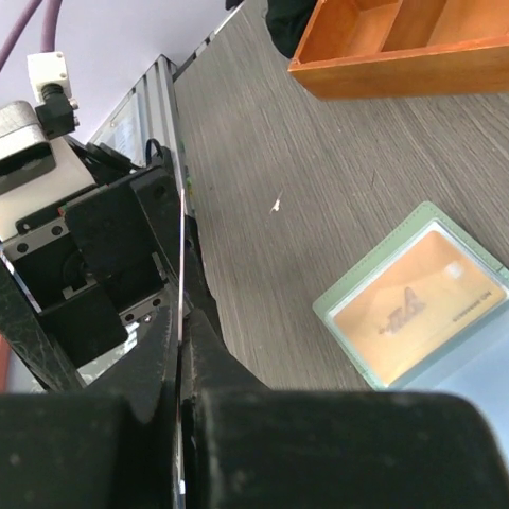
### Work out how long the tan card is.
3.4 inches

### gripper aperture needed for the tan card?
2.1 inches

